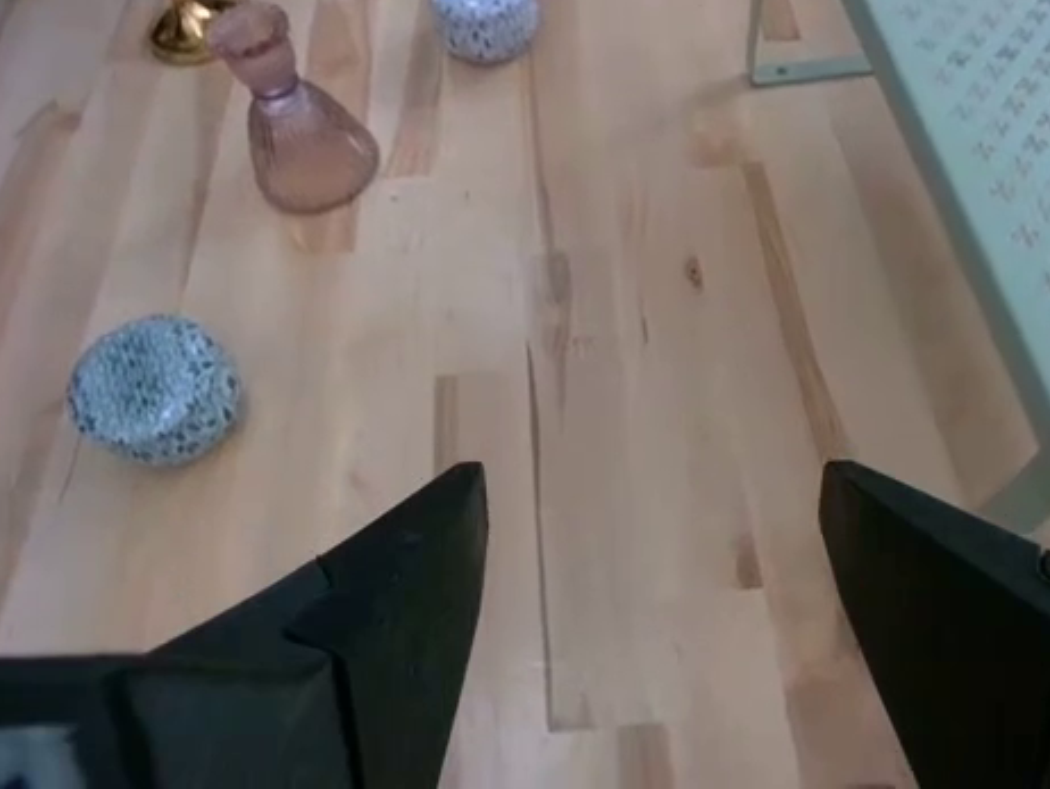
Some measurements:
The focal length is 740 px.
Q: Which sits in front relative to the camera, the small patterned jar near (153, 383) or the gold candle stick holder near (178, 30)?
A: The small patterned jar.
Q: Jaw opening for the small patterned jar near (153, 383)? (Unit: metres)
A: About 0.067 meters.
